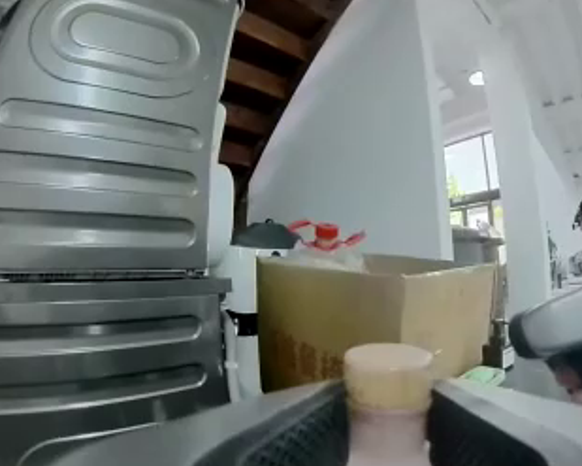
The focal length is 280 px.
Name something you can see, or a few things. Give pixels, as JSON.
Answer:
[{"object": "grey ribbed lid", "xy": [89, 146]}]

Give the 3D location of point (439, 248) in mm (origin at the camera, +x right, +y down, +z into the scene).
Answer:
(549, 54, 958)

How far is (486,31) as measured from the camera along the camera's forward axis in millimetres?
1311

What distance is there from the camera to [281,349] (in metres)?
0.772

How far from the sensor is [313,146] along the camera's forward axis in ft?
5.582

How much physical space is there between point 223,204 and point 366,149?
2.950 ft

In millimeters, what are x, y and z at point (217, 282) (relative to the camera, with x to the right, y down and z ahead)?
(-149, 96, 588)

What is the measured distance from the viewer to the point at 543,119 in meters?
2.322

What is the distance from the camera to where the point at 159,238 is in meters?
0.540

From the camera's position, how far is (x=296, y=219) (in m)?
1.823

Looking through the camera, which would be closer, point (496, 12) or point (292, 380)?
point (292, 380)

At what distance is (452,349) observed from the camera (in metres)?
0.540

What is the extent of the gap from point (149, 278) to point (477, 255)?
1.473 m

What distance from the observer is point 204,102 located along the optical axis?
0.607m

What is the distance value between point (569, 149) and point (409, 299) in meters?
5.073

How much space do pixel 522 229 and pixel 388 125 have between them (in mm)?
1025

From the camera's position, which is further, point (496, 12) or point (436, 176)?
point (496, 12)

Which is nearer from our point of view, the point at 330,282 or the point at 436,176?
the point at 330,282
